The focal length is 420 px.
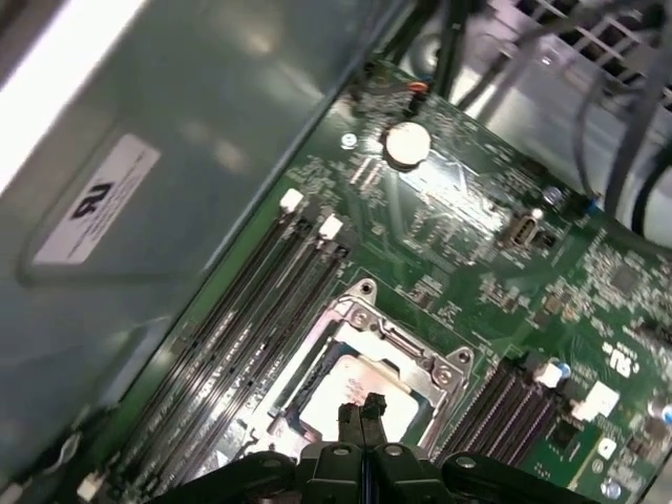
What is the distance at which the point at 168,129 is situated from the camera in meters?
0.089

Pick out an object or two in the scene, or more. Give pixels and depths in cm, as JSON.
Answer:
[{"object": "cpu", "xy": [341, 380], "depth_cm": 18.6}, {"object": "green motherboard", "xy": [453, 209], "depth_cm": 19.9}]

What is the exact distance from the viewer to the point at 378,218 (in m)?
0.198

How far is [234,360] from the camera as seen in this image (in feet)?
0.628

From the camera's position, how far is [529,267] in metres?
0.199

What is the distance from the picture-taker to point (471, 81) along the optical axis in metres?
0.219

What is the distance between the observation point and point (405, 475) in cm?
9.6

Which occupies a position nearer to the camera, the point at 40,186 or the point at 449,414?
the point at 40,186

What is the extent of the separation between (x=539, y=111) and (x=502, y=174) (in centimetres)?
4.7

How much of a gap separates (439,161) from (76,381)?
17.4cm

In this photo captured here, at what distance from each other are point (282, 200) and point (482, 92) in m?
0.124

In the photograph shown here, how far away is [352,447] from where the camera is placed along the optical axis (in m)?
0.109

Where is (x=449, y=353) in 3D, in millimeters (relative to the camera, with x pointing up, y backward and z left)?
(-45, -196, -54)

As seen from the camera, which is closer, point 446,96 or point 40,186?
point 40,186

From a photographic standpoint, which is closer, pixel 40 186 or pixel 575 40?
pixel 40 186

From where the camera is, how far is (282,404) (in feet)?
0.623

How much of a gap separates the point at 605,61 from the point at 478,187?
0.092 m

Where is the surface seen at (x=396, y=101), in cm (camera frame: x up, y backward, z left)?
(7.5, -20.0, -3.0)
